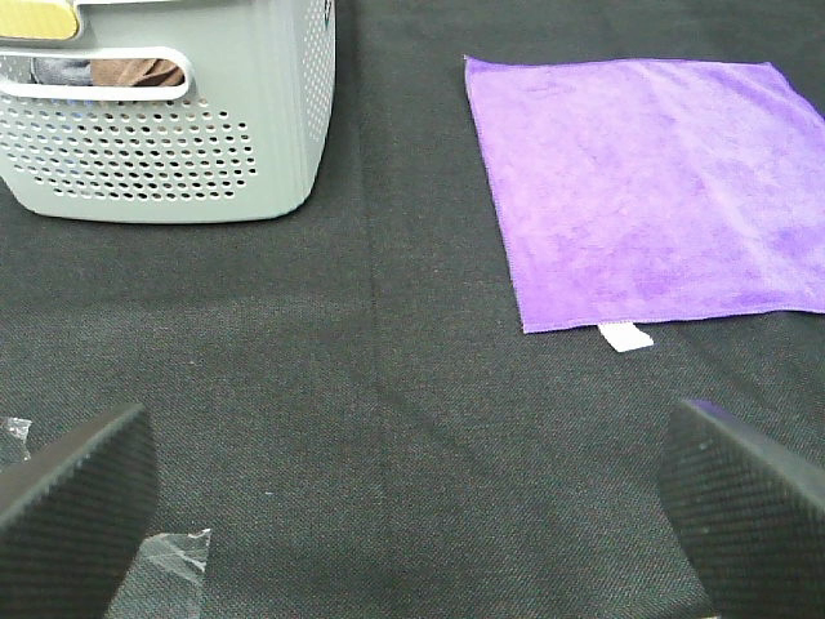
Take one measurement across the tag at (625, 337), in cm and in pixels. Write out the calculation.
Actual size ≈ 3.1 cm
Edges: (605, 337), (651, 337)
Size in pixels = 651 - 605 = 46 px
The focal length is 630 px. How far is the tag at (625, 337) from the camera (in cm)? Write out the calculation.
Distance from the camera = focal length · actual size / size in pixels = 630 · 3.1 / 46 = 42.5 cm
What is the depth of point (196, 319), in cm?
43.5
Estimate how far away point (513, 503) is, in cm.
35.4
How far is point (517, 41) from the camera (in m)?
0.667
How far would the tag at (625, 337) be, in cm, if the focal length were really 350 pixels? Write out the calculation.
Distance from the camera = focal length · actual size / size in pixels = 350 · 3.1 / 46 = 23.6 cm
